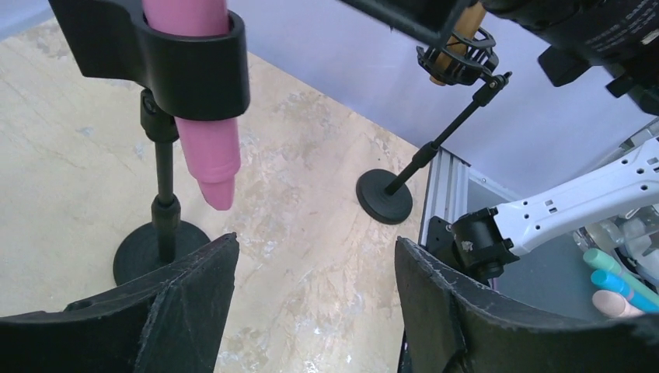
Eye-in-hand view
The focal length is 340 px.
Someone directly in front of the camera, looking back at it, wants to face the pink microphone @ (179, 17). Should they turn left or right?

Right.

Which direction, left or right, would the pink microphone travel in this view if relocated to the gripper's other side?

Right.

